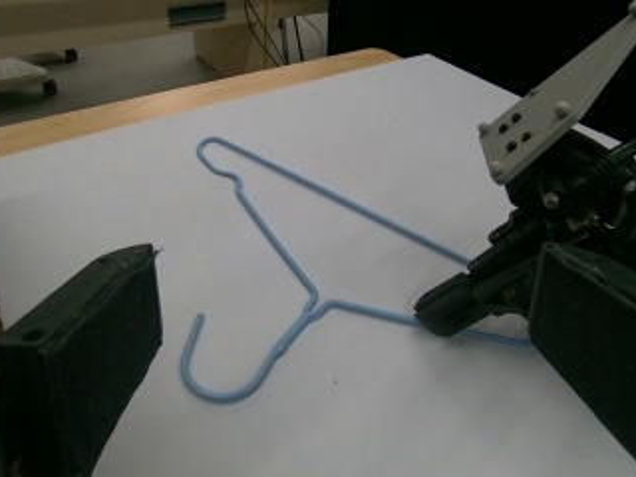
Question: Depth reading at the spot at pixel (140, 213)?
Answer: Relative to the camera, the spot at pixel (140, 213) sits at a depth of 13.1 inches.

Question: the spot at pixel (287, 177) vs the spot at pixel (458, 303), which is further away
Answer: Between the spot at pixel (287, 177) and the spot at pixel (458, 303), the more distant from the lens is the spot at pixel (287, 177).

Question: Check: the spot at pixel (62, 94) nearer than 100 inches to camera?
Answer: Yes.

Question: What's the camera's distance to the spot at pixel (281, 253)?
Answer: The camera is separated from the spot at pixel (281, 253) by 12.5 inches.

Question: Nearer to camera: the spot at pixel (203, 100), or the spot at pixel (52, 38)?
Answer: Of the two, the spot at pixel (203, 100) and the spot at pixel (52, 38), the one nearest the camera is the spot at pixel (203, 100).

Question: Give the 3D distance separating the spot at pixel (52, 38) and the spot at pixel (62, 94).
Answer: distance from the spot at pixel (52, 38) to the spot at pixel (62, 94) is roughly 18.3 inches

